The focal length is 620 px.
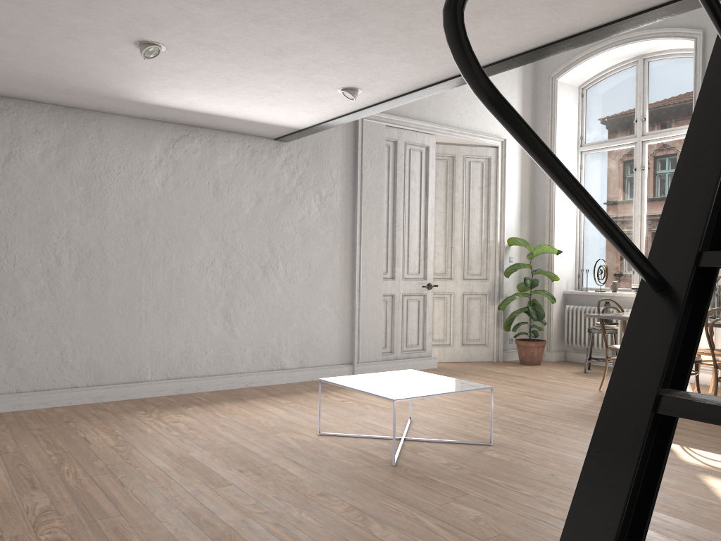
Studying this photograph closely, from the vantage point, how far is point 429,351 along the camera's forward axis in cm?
754

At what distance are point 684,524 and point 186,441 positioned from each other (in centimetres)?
294

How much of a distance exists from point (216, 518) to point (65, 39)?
2796mm

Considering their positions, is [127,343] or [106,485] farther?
[127,343]

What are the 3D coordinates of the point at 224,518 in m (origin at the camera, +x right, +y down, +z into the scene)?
(-0.62, 1.12, 2.87)

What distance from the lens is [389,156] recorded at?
715 cm

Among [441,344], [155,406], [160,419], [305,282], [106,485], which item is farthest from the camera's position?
[441,344]

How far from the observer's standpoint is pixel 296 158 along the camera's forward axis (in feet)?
21.0

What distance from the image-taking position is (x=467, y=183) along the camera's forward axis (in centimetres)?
811

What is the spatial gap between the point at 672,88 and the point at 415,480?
634 centimetres

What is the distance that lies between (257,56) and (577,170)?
233 inches

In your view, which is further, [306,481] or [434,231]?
[434,231]

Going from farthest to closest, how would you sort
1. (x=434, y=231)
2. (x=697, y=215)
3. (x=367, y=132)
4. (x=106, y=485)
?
(x=434, y=231) → (x=367, y=132) → (x=106, y=485) → (x=697, y=215)

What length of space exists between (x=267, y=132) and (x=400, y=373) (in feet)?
9.01

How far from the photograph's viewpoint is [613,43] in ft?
25.0

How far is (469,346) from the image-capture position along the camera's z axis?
8.11 metres

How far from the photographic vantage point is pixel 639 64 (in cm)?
783

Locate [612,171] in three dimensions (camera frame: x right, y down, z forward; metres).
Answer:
(3.30, -1.37, 8.18)

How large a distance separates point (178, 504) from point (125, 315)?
2.78 m

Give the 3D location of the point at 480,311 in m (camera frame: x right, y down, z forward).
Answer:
(1.57, 0.47, 8.16)

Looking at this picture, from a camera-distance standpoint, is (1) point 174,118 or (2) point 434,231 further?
(2) point 434,231

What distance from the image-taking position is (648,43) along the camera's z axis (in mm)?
7351

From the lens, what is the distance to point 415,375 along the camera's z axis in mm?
4589
